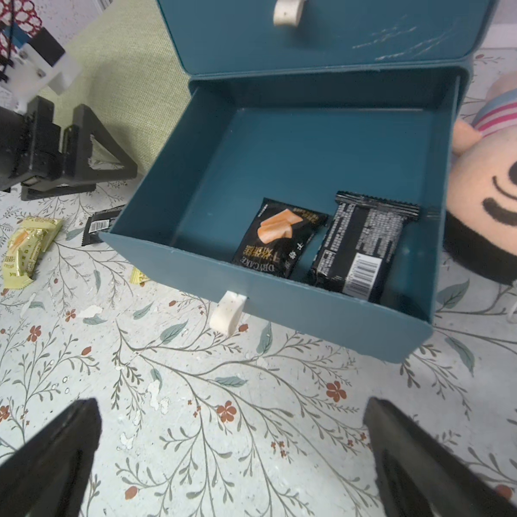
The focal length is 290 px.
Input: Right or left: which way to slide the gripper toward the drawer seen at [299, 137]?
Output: Going by the photo, right.
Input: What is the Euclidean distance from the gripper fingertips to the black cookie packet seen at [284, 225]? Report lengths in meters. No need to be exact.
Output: 0.13 m away.
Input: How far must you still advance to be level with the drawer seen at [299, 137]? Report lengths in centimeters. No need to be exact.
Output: 22 cm.
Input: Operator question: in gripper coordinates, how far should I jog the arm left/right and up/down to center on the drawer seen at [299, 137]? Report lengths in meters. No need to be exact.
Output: Move 0.06 m right and 0.06 m up.
